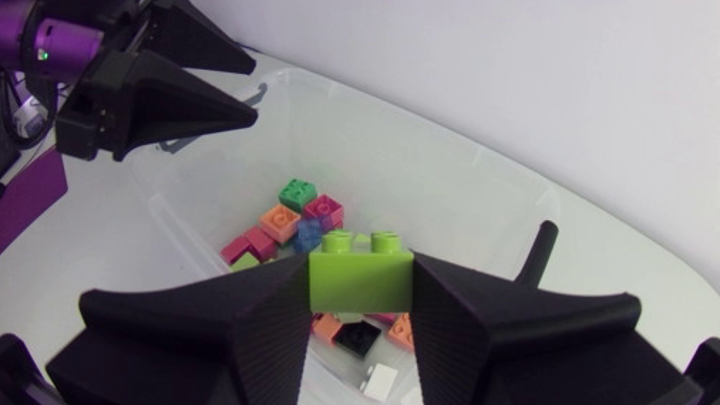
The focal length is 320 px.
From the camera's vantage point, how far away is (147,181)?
44.2cm

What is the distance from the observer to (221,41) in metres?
0.191

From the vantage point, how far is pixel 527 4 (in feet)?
1.057

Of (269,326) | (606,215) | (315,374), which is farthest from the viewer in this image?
(606,215)

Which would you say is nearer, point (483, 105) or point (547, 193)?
point (547, 193)

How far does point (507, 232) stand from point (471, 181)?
95mm

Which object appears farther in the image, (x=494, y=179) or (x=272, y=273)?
(x=494, y=179)

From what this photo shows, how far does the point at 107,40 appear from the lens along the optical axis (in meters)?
0.111

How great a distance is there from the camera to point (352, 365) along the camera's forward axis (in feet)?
0.924

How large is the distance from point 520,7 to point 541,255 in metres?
0.352

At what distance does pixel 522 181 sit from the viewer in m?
0.444

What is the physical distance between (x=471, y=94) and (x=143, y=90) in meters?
0.464

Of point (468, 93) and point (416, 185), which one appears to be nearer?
point (416, 185)

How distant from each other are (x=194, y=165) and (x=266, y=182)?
13.8cm

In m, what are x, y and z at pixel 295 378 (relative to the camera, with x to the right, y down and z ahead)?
(-0.018, 0.049, 0.079)

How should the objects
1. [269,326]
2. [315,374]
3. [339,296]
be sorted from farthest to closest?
[315,374], [339,296], [269,326]

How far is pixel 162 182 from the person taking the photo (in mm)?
441

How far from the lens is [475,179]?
1.460 ft

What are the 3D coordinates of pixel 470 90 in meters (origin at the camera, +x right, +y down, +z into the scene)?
(0.174, -0.175, 0.468)

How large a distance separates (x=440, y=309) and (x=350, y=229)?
1.066 ft

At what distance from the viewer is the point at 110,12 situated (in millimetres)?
105

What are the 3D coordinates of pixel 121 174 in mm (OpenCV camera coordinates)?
(-416, -40, 452)

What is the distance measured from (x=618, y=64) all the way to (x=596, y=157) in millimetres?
146
